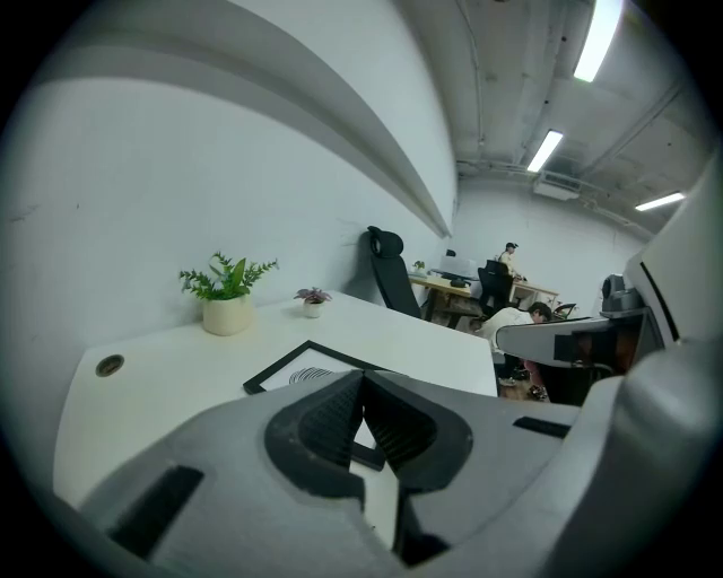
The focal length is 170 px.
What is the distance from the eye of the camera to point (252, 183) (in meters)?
0.38

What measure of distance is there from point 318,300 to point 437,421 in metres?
0.43

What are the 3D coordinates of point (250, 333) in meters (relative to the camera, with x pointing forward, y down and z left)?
(0.339, 0.104, 0.253)

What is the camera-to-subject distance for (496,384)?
0.27 meters

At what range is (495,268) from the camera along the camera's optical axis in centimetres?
201.6

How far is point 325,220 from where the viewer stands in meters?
0.66

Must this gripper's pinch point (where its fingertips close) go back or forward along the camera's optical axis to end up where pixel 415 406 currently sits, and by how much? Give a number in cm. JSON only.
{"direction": "back", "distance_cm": 4.6}

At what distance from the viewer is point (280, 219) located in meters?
0.49

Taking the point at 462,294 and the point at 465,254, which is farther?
the point at 465,254

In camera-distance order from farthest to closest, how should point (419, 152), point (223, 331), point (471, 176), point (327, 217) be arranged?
point (471, 176) > point (419, 152) > point (327, 217) > point (223, 331)

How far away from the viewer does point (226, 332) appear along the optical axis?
30.8 cm

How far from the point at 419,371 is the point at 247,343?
13.66 inches

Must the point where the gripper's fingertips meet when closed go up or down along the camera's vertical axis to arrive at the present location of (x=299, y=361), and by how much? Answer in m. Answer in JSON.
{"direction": "down", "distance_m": 0.074}

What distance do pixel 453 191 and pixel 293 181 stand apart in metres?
3.60

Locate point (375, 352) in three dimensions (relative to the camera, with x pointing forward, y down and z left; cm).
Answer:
(34.3, 13.6, -2.9)

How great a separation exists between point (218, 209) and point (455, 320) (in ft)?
4.40

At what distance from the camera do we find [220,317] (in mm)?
299

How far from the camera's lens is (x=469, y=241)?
12.650 ft

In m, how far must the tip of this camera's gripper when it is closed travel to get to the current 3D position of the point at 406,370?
0.22

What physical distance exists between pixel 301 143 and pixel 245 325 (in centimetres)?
59.4

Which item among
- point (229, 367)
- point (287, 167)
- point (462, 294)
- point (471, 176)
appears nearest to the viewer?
point (229, 367)

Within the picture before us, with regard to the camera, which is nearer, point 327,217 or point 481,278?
point 327,217

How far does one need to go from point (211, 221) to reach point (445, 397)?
0.53m

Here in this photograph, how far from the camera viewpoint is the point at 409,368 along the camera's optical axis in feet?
0.99

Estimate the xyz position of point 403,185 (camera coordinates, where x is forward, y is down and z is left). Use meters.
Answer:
(1.241, -0.837, -0.344)

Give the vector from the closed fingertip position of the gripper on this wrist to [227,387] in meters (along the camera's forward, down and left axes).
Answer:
(0.083, 0.096, 0.208)

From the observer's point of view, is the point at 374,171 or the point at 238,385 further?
the point at 374,171
